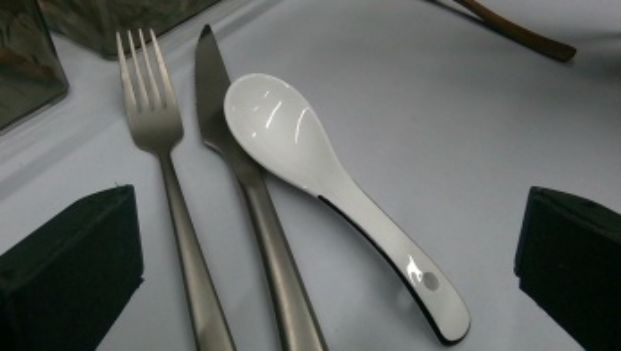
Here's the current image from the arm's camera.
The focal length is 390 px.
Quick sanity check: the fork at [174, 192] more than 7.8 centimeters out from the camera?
yes
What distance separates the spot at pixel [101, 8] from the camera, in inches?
7.4 inches
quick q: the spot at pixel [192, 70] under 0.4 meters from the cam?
yes
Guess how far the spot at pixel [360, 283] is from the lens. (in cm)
14.5 centimeters
